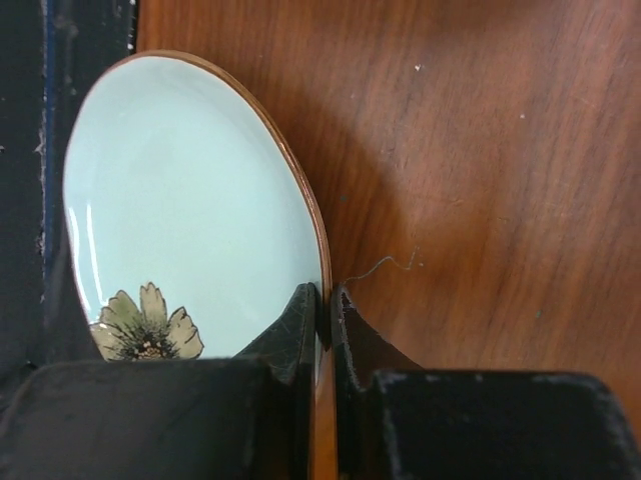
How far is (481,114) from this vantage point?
0.522 ft

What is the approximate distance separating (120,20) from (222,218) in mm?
129

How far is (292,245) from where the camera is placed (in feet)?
0.508

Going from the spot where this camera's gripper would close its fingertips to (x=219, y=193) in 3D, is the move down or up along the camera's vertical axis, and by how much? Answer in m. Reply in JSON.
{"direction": "up", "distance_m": 0.042}

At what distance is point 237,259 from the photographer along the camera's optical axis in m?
0.186

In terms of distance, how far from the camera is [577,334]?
16.4cm

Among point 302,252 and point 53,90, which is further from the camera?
point 53,90

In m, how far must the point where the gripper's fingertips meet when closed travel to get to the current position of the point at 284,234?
0.029

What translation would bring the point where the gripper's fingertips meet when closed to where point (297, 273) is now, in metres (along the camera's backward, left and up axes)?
(-0.005, 0.010, 0.007)

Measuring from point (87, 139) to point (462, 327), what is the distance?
0.204 m

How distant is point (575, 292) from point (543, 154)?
58 mm

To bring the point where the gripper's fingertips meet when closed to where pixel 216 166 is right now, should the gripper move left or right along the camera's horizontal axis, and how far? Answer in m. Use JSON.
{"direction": "left", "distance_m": 0.049}

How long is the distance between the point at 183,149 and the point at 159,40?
0.071 metres

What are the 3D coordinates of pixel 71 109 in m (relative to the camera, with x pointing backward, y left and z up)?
(-0.235, 0.155, 0.083)

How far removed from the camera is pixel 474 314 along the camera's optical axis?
17.7 cm

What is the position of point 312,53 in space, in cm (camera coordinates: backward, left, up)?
(-17.8, 0.7, 8.8)

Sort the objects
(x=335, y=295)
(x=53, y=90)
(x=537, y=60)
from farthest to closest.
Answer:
(x=53, y=90)
(x=537, y=60)
(x=335, y=295)

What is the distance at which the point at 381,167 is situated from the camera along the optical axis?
178 mm

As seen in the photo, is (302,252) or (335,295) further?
(302,252)

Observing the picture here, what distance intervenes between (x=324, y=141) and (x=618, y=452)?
0.171 metres

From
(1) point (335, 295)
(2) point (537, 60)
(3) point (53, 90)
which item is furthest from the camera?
(3) point (53, 90)

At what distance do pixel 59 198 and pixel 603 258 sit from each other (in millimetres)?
304

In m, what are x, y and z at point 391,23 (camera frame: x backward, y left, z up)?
(-0.164, -0.026, 0.093)

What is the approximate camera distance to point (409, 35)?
16.2 centimetres

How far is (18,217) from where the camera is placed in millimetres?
271

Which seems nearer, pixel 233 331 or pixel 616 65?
pixel 616 65

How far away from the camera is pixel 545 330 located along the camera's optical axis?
16.8cm
